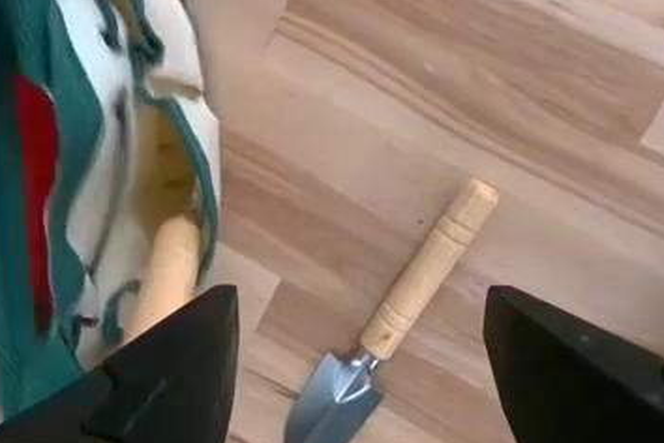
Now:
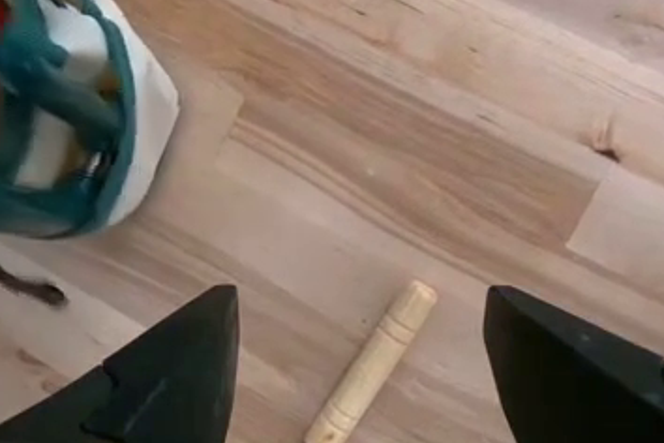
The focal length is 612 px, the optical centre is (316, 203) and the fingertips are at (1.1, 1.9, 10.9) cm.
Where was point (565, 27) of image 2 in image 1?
out of view
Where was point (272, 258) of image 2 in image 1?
[327, 159]
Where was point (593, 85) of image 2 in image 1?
out of view
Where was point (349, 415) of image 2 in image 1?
[405, 316]
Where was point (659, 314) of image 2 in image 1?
out of view
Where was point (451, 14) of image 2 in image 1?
out of view
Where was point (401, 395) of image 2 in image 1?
[458, 296]
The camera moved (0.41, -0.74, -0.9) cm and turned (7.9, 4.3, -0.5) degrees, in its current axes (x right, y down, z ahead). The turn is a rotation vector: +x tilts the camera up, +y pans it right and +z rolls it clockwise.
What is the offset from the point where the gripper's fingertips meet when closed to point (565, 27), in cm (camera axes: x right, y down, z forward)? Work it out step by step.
In image 1: out of view, so can't triangulate
Estimated depth ≈ 27.7 cm
Right of the camera = (x - centre x) · depth / focal length = (565 - 316) · 27.7 / 612 = 11.3 cm
Down from the camera = (y - centre y) · depth / focal length = (27 - 203) · 27.7 / 612 = -8.0 cm
Offset = (right, down, depth) - fingertips = (11.3, -8.0, 27.7) - (1.1, 1.9, 10.9) = (10.2, -9.9, 16.8) cm
Is that point where the fingertips would close? no
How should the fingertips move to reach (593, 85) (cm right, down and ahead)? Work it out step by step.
In image 1: out of view, so can't triangulate
Estimated depth ≈ 27.4 cm
Right of the camera = (x - centre x) · depth / focal length = (593 - 316) · 27.4 / 612 = 12.4 cm
Down from the camera = (y - centre y) · depth / focal length = (85 - 203) · 27.4 / 612 = -5.3 cm
Offset = (right, down, depth) - fingertips = (12.4, -5.3, 27.4) - (1.1, 1.9, 10.9) = (11.3, -7.2, 16.5) cm
Is that point where the fingertips would close? no
